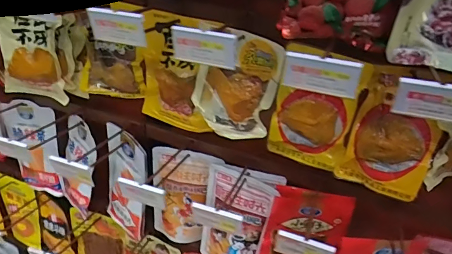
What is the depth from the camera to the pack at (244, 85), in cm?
65.3
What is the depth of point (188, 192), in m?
0.816
